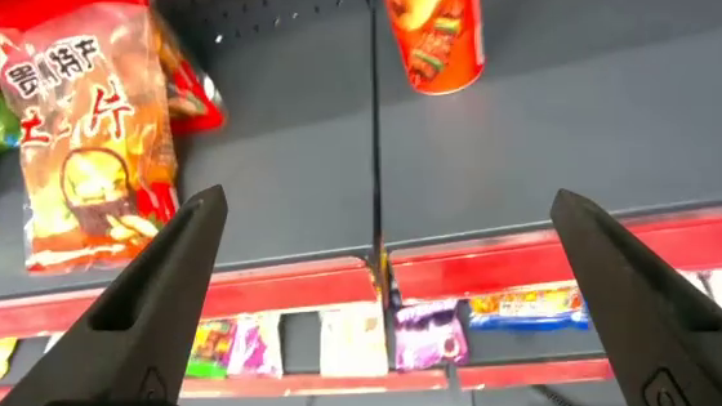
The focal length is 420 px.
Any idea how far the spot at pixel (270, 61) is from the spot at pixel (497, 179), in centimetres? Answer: 28.2 cm
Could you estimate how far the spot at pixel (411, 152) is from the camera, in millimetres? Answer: 329 mm
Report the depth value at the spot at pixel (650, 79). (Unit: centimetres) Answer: 29.9 cm
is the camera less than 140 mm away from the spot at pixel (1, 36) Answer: no
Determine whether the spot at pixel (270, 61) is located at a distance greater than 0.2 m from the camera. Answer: yes
